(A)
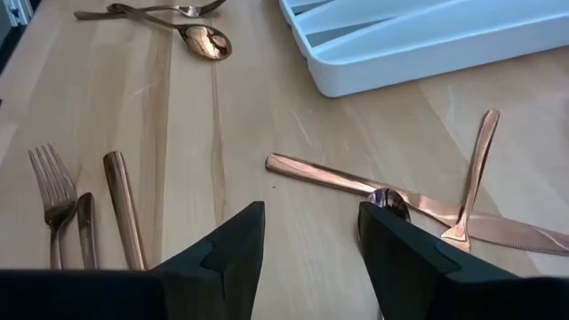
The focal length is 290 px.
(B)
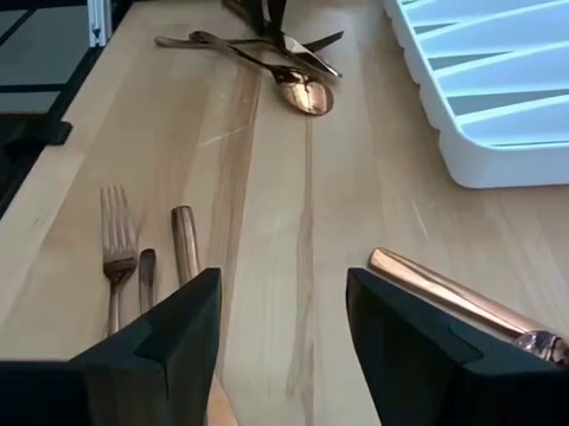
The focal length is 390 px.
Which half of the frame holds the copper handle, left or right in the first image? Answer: Left
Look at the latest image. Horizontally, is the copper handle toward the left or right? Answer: Right
